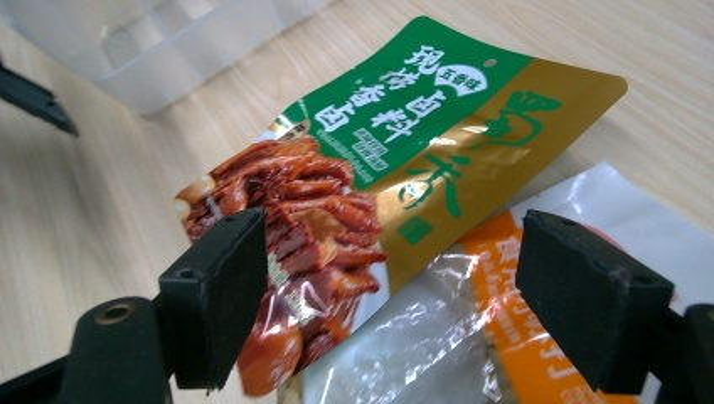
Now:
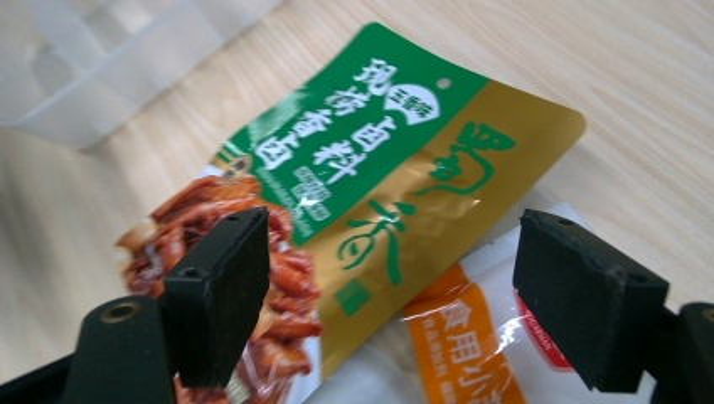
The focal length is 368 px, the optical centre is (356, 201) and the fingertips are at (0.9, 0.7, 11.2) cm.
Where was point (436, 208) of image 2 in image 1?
[490, 158]
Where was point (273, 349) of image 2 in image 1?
[338, 275]
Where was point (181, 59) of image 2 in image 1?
[242, 42]
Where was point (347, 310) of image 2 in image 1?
[410, 241]
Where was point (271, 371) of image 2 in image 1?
[338, 293]
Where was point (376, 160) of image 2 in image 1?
[429, 124]
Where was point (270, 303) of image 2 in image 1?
[334, 237]
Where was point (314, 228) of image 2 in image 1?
[374, 176]
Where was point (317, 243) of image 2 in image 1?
[378, 187]
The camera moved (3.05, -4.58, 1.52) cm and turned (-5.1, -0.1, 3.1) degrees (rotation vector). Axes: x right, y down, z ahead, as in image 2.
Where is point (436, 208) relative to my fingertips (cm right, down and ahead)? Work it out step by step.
In image 1: (490, 158)
Lens distortion: small
With the camera's turn undone = (490, 158) rotated by (5.1, 0.1, -3.1) degrees = (489, 117)
Disparity in y = 117 - 208 = -91 px
Pixels from centre = 117 - 201 = -84 px
Depth = (focal length · move down - pixels from centre · move ahead) / disparity = (368 · (-4.58) - (-84) · 1.52) / (-91) = (-1685.44 - (-127.68)) / (-91) = -1557.76 / (-91) = 17.1 cm
Right of the camera = (x - centre x) · depth / focal length = (436 - 356) · 17.1 / 368 = 3.7 cm
Down from the camera = (y - centre y) · depth / focal length = (208 - 201) · 17.1 / 368 = 0.3 cm
Offset = (right, down, depth) - fingertips = (3.7, 0.3, 17.1) - (0.9, 0.7, 11.2) = (2.8, -0.4, 5.9) cm
Would the fingertips close on that exact spot? no
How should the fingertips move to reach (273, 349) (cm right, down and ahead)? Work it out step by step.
In image 1: (338, 275)
Lens distortion: small
With the camera's turn undone = (338, 275) rotated by (5.1, 0.1, -3.1) degrees = (342, 242)
Disparity in y = 242 - 349 = -107 px
Pixels from centre = 242 - 201 = 41 px
Depth = (focal length · move down - pixels from centre · move ahead) / disparity = (368 · (-4.58) - 41 · 1.52) / (-107) = (-1685.44 - 62.32) / (-107) = -1747.76 / (-107) = 16.3 cm
Right of the camera = (x - centre x) · depth / focal length = (273 - 356) · 16.3 / 368 = -3.7 cm
Down from the camera = (y - centre y) · depth / focal length = (349 - 201) · 16.3 / 368 = 6.6 cm
Offset = (right, down, depth) - fingertips = (-3.7, 6.6, 16.3) - (0.9, 0.7, 11.2) = (-4.6, 5.9, 5.1) cm
Would the fingertips close on that exact spot? no
